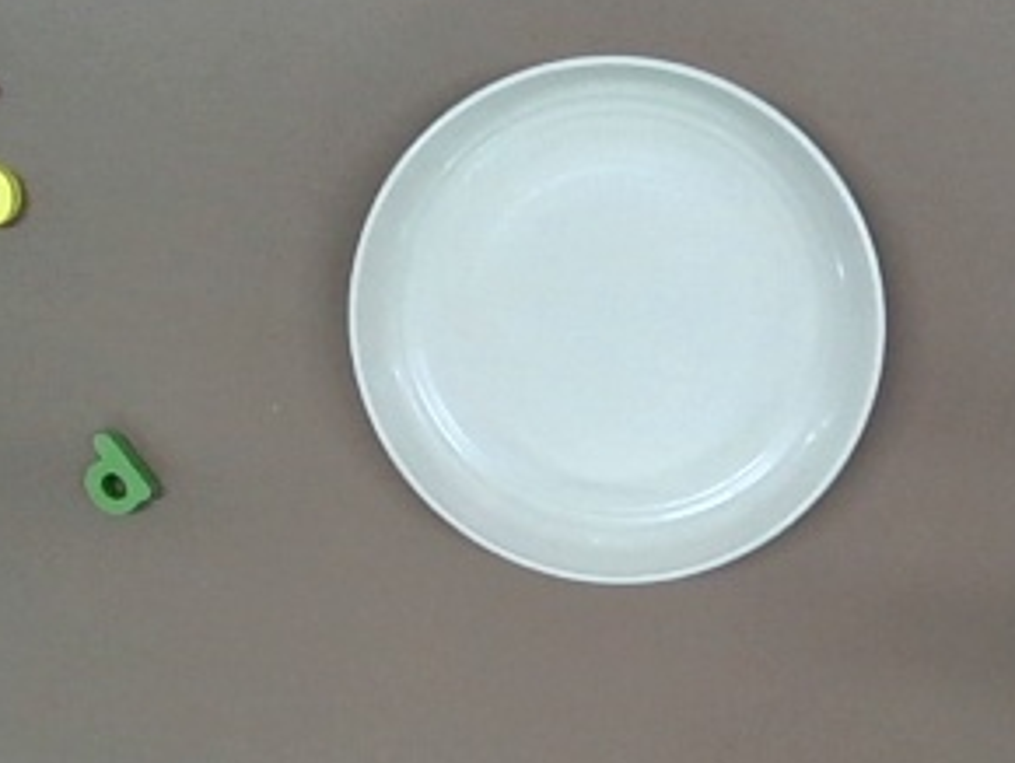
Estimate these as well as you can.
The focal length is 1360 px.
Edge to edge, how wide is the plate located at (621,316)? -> approximately 197 mm
